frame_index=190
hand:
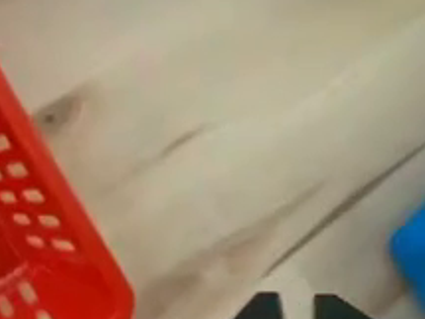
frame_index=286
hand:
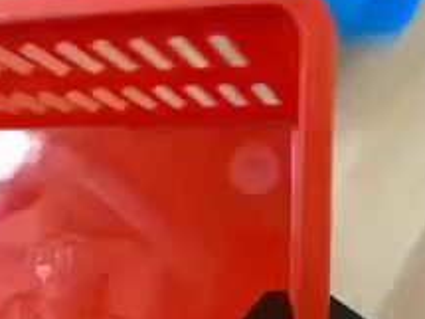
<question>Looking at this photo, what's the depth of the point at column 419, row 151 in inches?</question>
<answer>12.1 inches</answer>
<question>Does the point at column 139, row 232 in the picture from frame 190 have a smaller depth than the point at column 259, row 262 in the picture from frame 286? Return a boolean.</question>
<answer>false</answer>
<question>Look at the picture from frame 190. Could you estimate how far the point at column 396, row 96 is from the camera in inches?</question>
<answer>9.6 inches</answer>
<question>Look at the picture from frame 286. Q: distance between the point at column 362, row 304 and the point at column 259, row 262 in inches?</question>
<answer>6.0 inches</answer>
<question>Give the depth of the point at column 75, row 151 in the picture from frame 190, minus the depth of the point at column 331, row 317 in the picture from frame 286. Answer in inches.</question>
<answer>4.3 inches</answer>
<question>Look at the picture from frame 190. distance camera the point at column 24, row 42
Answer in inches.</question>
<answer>7.6 inches</answer>
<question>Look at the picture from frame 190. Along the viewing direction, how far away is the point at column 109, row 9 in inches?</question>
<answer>8.0 inches</answer>
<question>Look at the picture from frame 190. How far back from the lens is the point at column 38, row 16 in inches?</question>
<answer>7.7 inches</answer>
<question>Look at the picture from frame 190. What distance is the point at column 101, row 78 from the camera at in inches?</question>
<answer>7.9 inches</answer>
